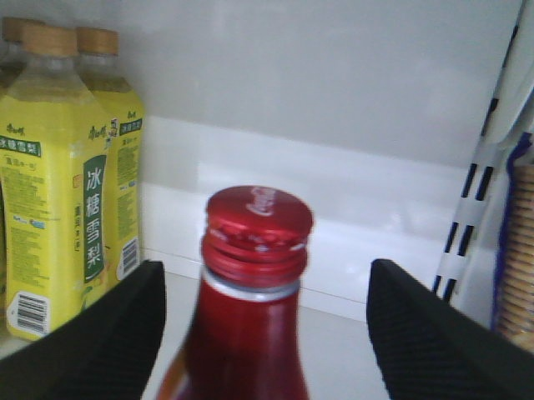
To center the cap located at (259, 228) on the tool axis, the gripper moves 0.2 centimetres to the left and 2.9 centimetres up.
